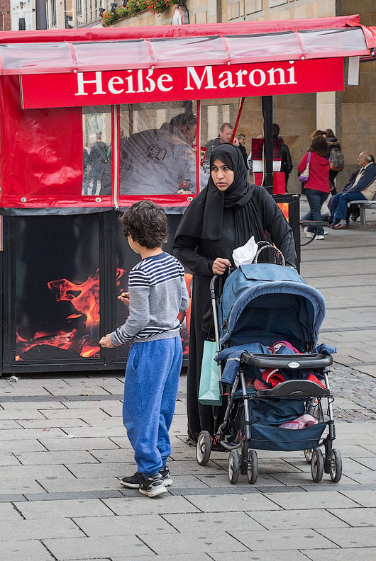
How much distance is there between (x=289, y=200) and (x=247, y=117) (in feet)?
3.60

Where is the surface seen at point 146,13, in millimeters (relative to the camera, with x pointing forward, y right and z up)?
(63815, -1537, 9895)

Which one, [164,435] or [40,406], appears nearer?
[164,435]

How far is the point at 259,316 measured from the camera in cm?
950

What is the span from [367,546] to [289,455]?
105 inches

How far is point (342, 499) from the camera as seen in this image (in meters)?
8.72

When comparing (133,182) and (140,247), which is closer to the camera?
(140,247)

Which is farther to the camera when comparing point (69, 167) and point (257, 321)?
point (69, 167)

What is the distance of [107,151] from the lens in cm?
1361

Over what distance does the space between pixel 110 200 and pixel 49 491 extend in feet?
16.3

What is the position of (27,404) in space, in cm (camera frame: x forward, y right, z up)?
(1214, -113, -88)

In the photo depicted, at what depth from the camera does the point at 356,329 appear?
17.1 metres

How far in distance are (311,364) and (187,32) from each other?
502cm

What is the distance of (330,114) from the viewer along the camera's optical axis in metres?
43.5

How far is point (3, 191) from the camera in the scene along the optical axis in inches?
519

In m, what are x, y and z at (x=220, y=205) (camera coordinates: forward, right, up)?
(9.70, 0.18, 0.42)

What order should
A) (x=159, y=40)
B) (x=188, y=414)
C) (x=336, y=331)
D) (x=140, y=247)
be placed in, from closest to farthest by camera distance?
(x=140, y=247) → (x=188, y=414) → (x=159, y=40) → (x=336, y=331)

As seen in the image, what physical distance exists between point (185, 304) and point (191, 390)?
138cm

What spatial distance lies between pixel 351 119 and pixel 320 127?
32.5 inches

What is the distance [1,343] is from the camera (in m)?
13.4

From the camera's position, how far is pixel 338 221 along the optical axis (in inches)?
1330

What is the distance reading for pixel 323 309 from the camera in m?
9.29

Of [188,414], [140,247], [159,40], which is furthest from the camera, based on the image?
[159,40]
